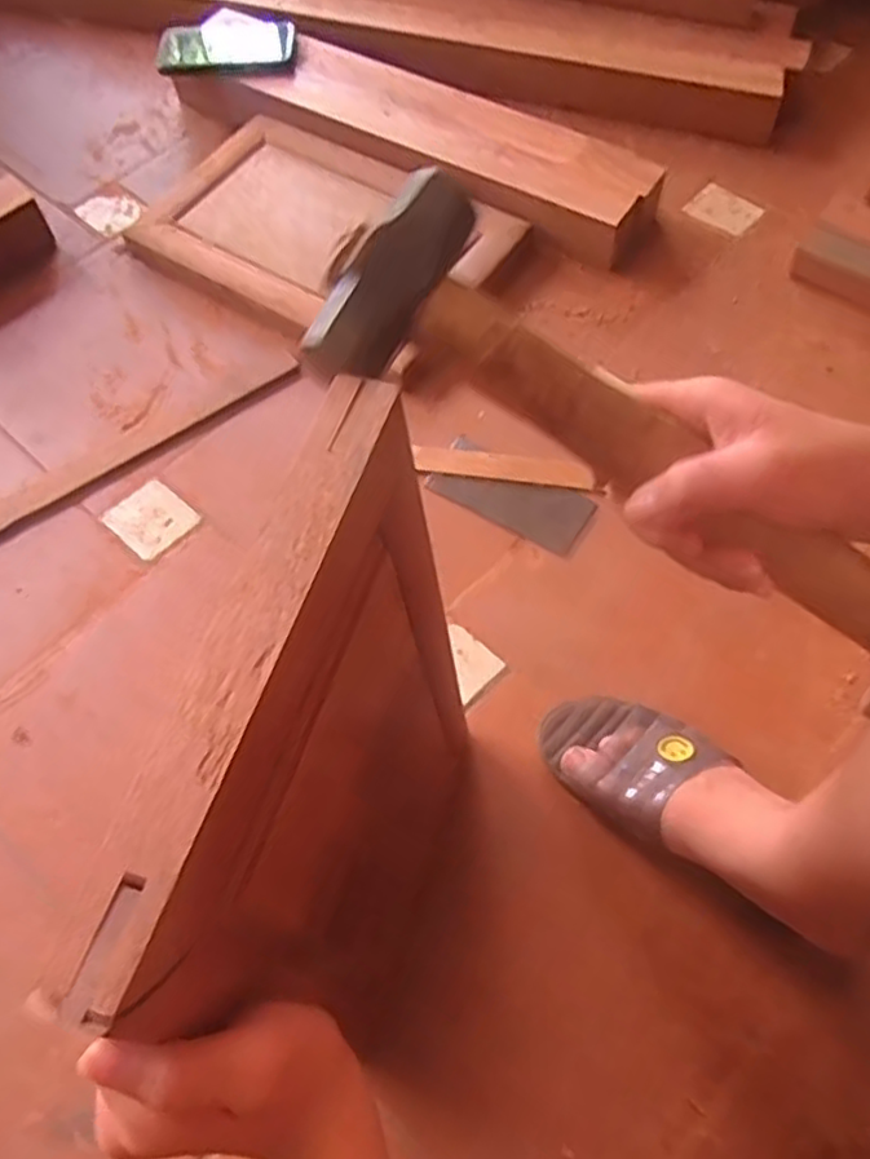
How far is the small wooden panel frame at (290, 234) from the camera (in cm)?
86.9
